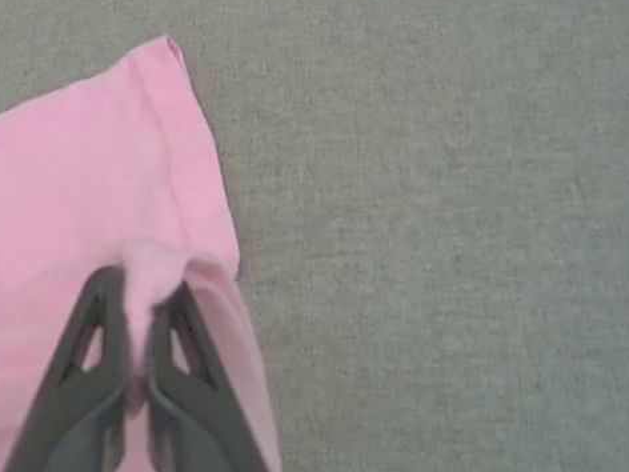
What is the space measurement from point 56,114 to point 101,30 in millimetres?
55

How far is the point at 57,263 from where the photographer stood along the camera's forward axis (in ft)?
0.793

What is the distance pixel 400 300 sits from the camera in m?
0.240

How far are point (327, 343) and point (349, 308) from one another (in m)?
0.014

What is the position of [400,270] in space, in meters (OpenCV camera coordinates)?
(0.028, 0.012, 0.244)

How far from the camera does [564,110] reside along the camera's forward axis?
0.868ft

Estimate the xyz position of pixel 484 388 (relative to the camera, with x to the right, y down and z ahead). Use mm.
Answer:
(50, 47, 229)

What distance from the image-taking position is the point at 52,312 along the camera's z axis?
218mm

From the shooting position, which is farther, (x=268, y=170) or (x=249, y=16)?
(x=249, y=16)

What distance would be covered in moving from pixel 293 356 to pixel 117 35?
0.571 feet

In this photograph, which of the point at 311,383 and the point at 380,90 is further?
the point at 380,90

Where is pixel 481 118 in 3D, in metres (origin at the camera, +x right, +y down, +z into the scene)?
(0.058, -0.043, 0.265)

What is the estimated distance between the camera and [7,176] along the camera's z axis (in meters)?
0.262

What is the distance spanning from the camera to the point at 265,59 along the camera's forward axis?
0.938 feet

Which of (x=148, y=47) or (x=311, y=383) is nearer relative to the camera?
(x=311, y=383)

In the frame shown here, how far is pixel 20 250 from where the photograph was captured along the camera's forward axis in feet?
0.813

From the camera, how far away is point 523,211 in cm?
25.0

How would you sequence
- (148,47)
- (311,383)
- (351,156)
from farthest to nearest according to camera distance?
(148,47) > (351,156) > (311,383)

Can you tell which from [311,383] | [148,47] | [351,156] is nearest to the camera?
[311,383]

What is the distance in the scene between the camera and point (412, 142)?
26.3 cm

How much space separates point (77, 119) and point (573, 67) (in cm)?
19.0

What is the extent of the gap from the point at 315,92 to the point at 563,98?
85mm

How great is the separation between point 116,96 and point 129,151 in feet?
0.102
